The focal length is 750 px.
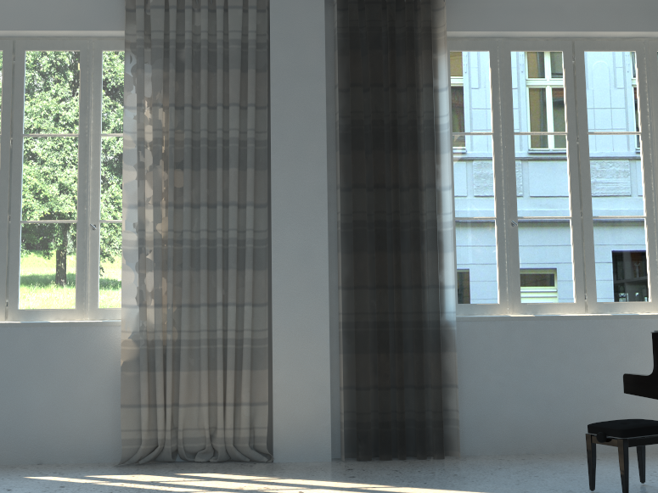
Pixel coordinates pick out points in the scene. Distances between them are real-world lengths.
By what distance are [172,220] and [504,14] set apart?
2.73m

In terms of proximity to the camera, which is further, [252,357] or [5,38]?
[5,38]

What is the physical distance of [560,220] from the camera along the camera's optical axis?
5316 millimetres

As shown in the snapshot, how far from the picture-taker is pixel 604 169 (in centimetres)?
537

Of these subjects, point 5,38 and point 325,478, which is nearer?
point 325,478

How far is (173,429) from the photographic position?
15.9 feet

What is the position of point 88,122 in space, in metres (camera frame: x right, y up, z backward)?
(-1.67, 0.86, -5.20)

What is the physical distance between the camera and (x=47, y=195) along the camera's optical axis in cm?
514

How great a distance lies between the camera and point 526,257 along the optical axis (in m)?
5.28

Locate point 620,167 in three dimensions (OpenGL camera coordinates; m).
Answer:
(2.07, 0.56, -5.38)

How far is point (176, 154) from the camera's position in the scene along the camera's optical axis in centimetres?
508

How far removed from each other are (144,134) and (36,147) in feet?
2.62

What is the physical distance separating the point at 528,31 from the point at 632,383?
9.25 ft

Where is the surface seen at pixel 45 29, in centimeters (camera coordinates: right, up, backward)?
(-195, 150, -516)

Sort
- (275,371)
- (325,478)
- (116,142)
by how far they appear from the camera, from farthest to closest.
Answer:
(116,142) → (275,371) → (325,478)

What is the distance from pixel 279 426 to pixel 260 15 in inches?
110

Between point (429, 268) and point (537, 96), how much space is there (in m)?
1.53

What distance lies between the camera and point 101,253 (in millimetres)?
5117

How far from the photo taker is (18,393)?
4886 millimetres

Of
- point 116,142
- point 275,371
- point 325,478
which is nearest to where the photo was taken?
point 325,478

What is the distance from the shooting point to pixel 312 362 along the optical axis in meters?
4.89

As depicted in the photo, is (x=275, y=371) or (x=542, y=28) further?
(x=542, y=28)

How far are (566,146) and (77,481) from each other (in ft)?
12.8
